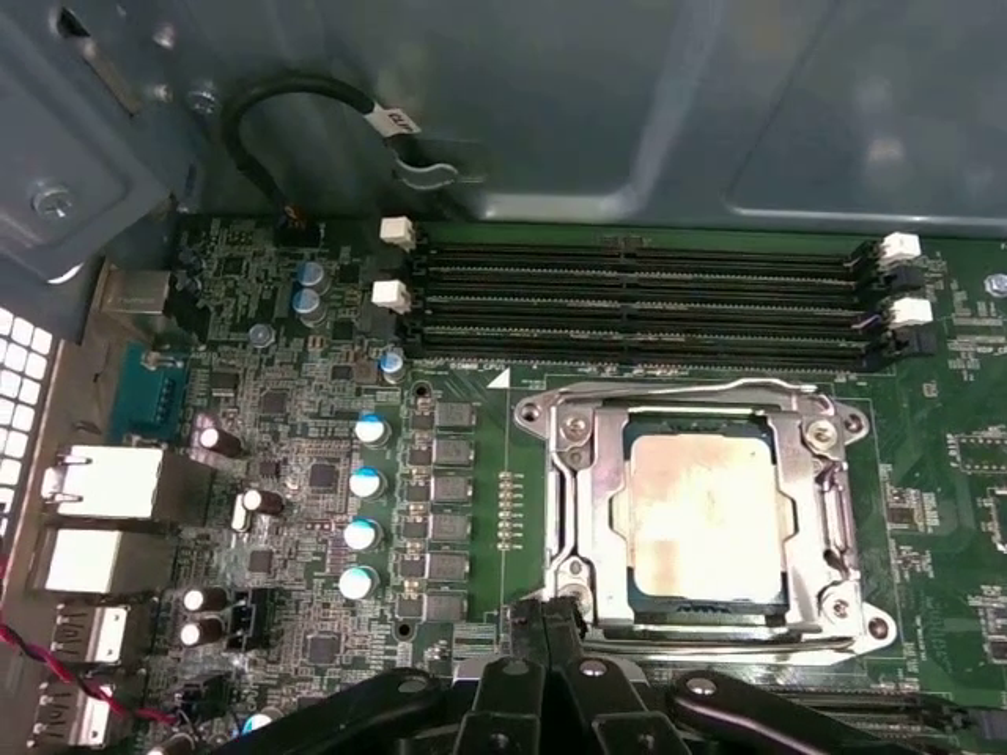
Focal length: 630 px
Q: To slide the socket toward the centre of the photo, which side of it should you push on, left or right?
A: right
Q: If this photo were printed and then turned round through a half circle, which side would the cpu be on, left or right?
A: left
Q: If the camera wanted to lean toward the cpu, which way would it lean, left or right?
A: right
